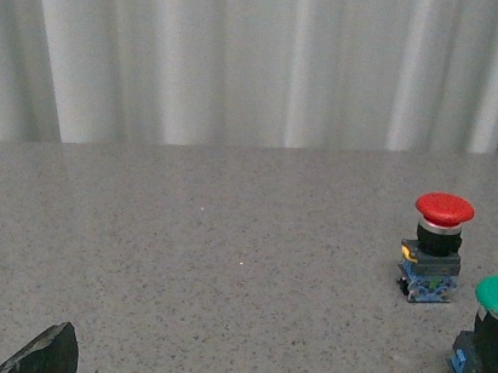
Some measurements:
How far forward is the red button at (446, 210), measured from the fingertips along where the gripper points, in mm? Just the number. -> 212
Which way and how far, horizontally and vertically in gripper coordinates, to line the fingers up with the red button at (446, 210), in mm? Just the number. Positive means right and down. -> [142, 84]
